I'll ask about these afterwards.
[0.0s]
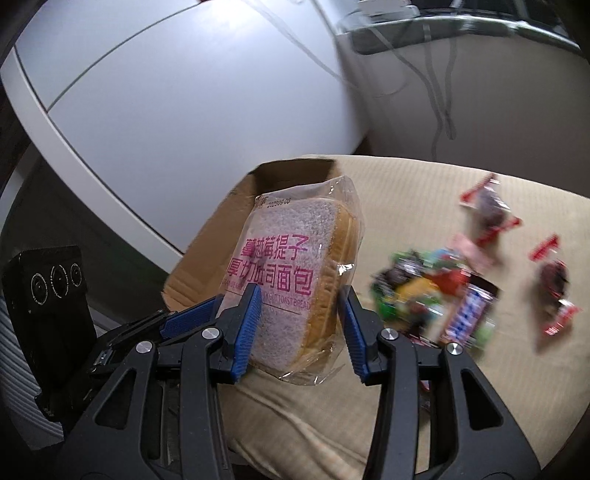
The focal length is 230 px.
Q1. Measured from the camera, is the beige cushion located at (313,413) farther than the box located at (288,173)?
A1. nope

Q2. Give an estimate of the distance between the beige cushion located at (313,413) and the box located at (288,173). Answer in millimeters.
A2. 320

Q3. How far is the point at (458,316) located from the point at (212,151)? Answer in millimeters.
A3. 396

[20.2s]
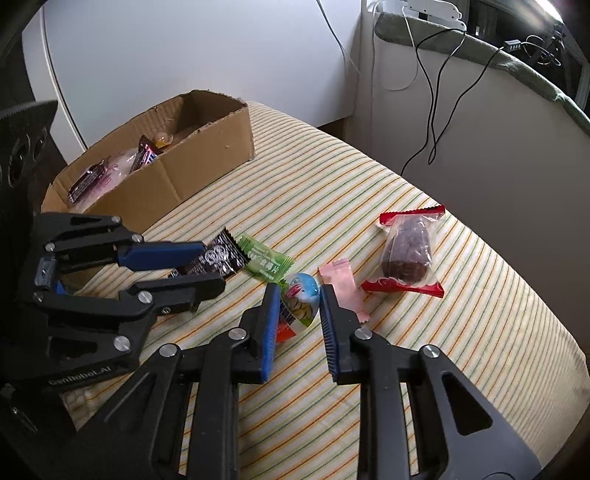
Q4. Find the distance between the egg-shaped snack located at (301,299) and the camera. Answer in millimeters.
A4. 116

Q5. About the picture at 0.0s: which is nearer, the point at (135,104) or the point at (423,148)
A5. point at (135,104)

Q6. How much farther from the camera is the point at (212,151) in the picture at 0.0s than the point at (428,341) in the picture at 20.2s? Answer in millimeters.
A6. 222

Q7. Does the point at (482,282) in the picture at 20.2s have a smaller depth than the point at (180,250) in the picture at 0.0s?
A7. yep

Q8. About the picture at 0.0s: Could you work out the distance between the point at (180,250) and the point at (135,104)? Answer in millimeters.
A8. 251

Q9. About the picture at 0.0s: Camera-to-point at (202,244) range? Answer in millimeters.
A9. 323

